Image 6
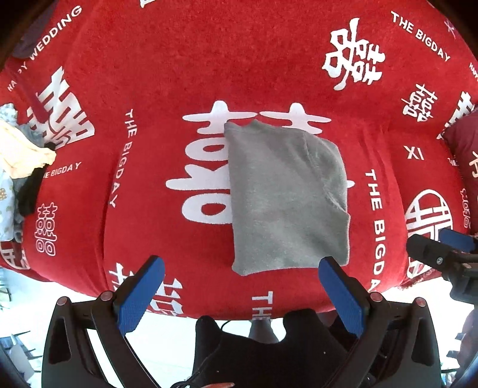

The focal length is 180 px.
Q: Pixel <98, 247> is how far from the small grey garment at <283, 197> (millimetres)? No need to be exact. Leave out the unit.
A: 447
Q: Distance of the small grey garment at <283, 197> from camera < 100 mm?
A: No.
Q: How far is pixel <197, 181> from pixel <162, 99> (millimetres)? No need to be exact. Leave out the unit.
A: 243
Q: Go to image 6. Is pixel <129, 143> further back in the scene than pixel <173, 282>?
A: Yes.
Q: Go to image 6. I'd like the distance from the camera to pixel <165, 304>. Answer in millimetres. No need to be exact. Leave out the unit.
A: 330
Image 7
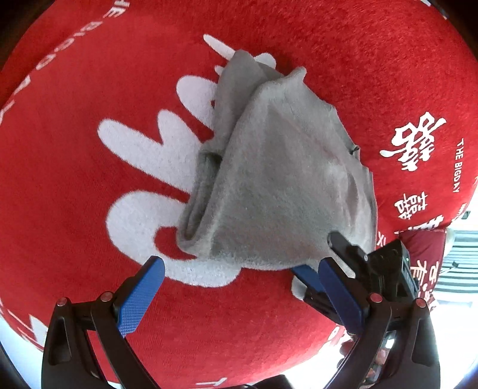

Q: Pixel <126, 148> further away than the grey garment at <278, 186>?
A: No.
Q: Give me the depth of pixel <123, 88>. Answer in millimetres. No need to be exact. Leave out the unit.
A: 116
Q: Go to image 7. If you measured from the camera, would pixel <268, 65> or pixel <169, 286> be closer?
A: pixel <169, 286>
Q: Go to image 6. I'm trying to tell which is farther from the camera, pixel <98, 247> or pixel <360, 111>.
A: pixel <360, 111>
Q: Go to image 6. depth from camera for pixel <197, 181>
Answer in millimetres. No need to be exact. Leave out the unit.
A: 365
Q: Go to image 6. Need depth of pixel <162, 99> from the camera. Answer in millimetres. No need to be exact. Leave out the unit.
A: 380
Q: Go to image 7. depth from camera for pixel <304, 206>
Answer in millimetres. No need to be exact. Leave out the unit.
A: 188
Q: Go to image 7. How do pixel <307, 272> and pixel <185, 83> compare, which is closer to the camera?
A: pixel <185, 83>
